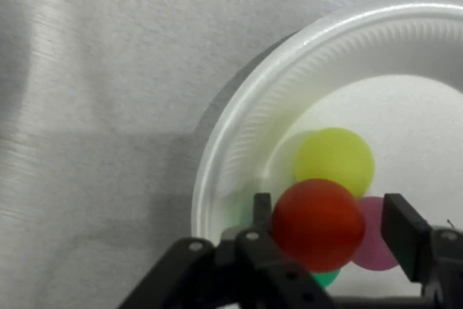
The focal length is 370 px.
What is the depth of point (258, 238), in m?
0.123
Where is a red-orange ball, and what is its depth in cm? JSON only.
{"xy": [319, 224], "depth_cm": 15.4}
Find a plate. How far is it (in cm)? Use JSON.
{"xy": [437, 136], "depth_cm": 21.2}
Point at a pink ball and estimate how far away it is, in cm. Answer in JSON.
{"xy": [377, 242], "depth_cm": 17.8}
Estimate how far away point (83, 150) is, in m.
0.193
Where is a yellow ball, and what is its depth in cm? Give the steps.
Position in the image: (336, 156)
Edge pixels: (297, 149), (374, 168)
Span in pixels = √((374 - 297)² + (168 - 149)²) = 79 px
True span ≈ 4.2 cm
Distance = focal length × true span / span in pixels = 370 × 4.2 / 79 = 19.7 cm
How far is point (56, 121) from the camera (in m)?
0.187
